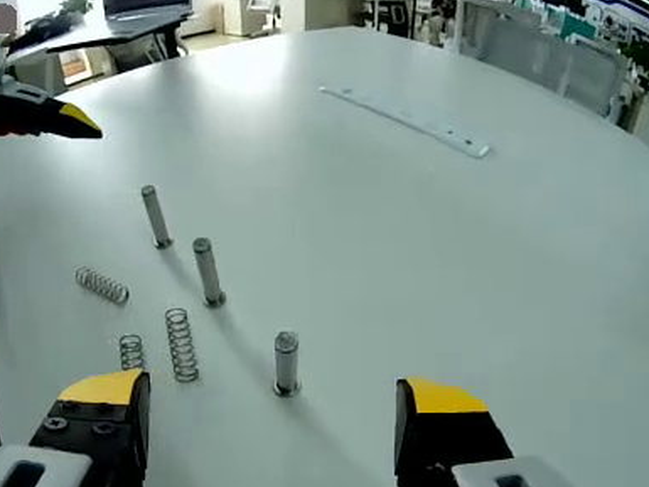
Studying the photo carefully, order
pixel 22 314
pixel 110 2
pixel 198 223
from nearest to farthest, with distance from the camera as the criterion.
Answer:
pixel 22 314 → pixel 198 223 → pixel 110 2

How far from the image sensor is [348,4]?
350.8 centimetres

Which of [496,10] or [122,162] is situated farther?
[496,10]

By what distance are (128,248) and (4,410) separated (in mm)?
179

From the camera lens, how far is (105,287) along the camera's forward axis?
0.242m

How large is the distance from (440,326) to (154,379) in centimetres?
20.1

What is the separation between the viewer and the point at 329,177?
14.90 inches

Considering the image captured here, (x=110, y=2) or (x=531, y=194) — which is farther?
(x=110, y=2)

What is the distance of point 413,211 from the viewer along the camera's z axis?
347 millimetres

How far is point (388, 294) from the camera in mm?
271

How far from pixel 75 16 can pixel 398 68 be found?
2717 mm

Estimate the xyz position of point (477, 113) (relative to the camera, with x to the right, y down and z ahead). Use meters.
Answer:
(0.279, -0.218, 0.563)

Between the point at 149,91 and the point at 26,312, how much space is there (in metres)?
0.495

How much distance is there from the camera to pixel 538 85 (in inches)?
31.90

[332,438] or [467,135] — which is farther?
[467,135]

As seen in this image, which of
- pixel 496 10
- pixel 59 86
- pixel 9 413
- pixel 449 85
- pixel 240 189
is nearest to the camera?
pixel 9 413

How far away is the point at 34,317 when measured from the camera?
0.212 meters

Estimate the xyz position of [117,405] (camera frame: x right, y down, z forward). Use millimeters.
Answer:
(-53, 45, 77)

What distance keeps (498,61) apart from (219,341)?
1.108m

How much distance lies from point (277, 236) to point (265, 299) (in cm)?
6.8

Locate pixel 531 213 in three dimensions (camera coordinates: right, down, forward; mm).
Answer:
(240, -28, 361)

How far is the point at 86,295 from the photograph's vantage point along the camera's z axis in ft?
0.779

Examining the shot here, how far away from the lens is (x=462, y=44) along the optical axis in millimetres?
1612
